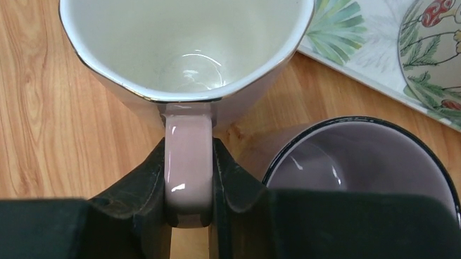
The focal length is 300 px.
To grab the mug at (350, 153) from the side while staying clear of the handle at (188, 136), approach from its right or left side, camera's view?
right
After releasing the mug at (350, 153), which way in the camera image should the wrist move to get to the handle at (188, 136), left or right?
left
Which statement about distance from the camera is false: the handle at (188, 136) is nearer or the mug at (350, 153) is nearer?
the mug is nearer
